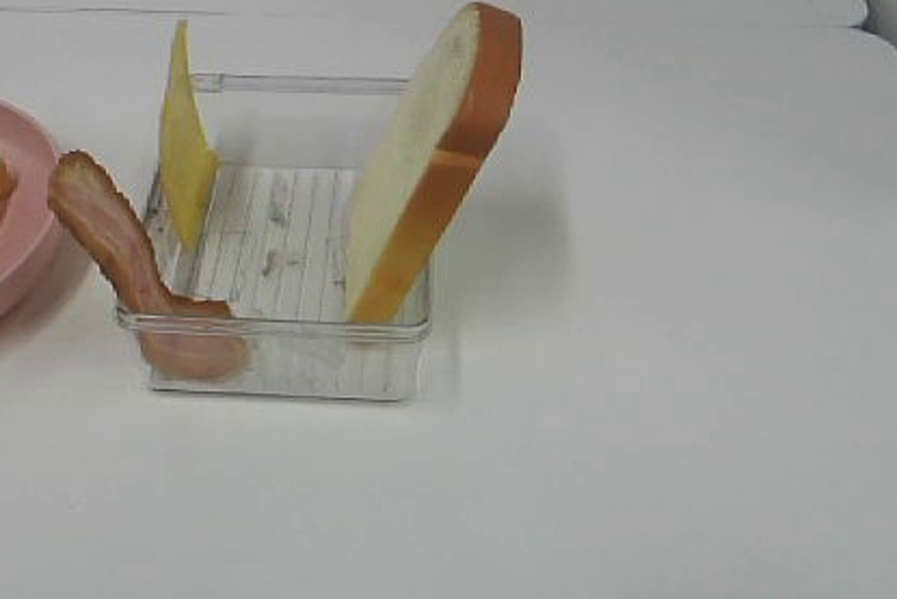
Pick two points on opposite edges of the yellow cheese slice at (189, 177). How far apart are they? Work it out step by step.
Physical size ≈ 9.0 cm
Endpoints: (189, 63), (189, 247)
Size in the image = 247 − 63 = 184 px
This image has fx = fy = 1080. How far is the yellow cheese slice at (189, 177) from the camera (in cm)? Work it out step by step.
Depth = focal length × physical size / size in the image = 1080 × 9.0 / 184 = 52.8 cm
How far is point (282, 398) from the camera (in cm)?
48.2
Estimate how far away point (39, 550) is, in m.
0.433
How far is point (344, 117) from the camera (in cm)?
57.0
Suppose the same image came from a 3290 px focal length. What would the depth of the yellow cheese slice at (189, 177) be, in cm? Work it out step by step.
Depth = focal length × physical size / size in the image = 3290 × 9.0 / 184 = 160.9 cm
